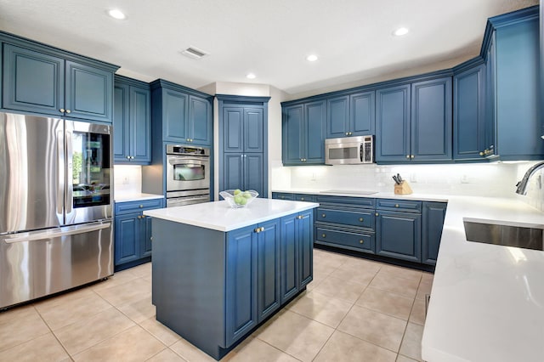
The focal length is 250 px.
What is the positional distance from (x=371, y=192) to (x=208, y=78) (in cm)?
310

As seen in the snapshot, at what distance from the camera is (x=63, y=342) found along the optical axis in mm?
1897

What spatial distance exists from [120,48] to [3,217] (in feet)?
6.89

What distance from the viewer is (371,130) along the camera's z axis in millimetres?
3812

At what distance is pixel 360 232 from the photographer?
11.9 ft

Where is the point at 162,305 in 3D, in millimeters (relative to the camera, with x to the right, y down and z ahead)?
(-888, 1013, 2066)

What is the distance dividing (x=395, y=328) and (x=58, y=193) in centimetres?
337

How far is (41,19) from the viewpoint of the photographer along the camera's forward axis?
237 cm

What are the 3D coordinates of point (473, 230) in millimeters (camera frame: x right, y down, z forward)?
(1462, 360, 1841)

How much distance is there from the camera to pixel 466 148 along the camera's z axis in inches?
121

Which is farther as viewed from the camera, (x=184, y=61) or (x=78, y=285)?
(x=184, y=61)

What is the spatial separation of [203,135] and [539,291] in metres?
4.07

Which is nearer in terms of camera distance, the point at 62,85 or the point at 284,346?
the point at 284,346

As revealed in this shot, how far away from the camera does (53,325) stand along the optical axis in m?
2.10

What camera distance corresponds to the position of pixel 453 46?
9.78ft

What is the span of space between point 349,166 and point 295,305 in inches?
104

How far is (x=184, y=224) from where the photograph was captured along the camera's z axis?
186cm

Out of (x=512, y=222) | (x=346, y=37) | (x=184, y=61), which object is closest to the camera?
(x=512, y=222)

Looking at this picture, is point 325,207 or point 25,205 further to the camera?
point 325,207

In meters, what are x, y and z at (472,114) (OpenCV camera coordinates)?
(2.37, -0.79, 3.01)

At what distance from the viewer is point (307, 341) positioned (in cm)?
189

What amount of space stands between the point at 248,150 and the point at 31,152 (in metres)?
2.69

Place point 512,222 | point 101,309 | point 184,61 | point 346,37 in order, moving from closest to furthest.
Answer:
point 512,222 → point 101,309 → point 346,37 → point 184,61
